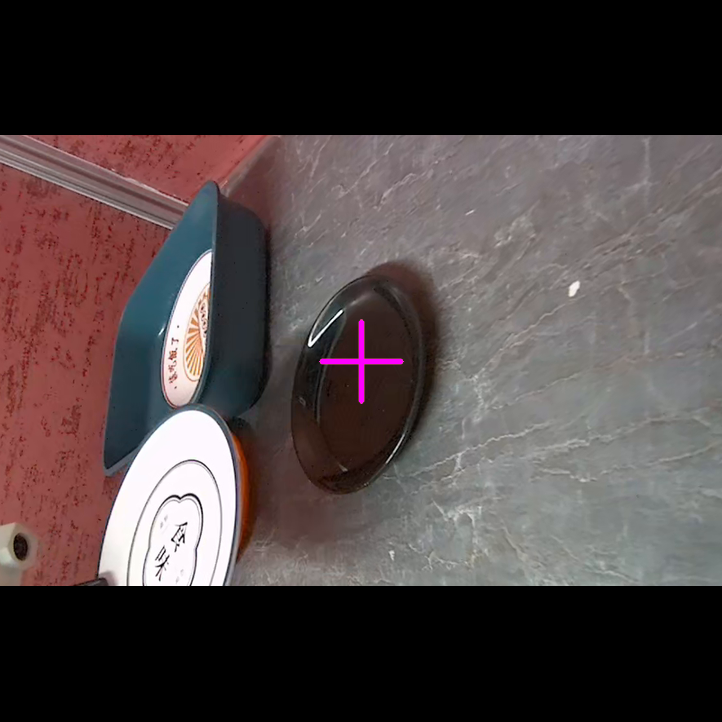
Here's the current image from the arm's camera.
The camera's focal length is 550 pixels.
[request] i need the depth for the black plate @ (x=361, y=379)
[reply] Approximately 0.413 meters.
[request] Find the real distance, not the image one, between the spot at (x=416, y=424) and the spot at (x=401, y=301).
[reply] Approximately 0.078 meters.
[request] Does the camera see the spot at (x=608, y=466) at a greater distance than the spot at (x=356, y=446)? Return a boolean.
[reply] False
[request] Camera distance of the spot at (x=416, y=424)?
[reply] Approximately 0.364 meters.
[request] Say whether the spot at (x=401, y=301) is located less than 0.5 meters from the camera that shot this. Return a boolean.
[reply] True
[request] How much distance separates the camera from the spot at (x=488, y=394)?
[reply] Approximately 0.324 meters.
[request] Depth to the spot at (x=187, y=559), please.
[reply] Approximately 0.333 meters.
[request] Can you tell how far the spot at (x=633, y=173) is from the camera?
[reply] Approximately 0.290 meters.
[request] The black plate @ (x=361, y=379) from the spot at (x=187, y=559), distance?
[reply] Approximately 0.172 meters.
